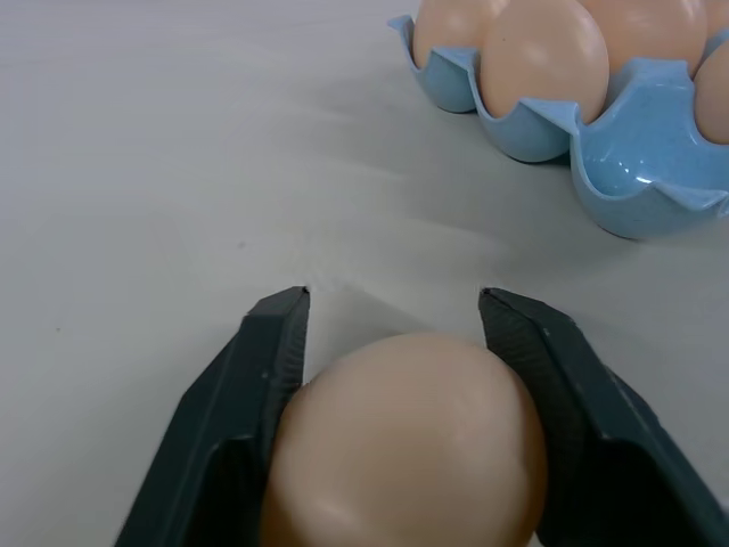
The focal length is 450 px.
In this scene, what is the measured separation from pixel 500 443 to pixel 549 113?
107 millimetres

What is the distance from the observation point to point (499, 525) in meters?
0.060

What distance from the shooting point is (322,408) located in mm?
69

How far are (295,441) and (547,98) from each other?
5.11 inches

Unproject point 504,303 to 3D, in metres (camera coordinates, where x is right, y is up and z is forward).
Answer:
(0.029, -0.006, 0.092)

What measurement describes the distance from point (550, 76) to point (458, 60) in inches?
1.33

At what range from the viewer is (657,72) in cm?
13.9

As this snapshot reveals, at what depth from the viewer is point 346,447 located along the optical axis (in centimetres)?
6.3

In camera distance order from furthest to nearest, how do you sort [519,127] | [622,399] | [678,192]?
1. [519,127]
2. [678,192]
3. [622,399]

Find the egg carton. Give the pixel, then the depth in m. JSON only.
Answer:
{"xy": [638, 171], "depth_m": 0.141}

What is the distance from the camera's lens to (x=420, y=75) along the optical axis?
18.3cm

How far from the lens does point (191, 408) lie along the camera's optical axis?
0.062m

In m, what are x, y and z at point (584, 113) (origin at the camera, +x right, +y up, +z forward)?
(0.071, 0.052, 0.144)

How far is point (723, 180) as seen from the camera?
5.25 inches

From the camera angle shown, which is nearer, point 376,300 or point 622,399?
point 622,399

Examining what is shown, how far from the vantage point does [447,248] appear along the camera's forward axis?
0.135 m

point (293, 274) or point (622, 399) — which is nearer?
point (622, 399)

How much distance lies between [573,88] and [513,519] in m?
0.131
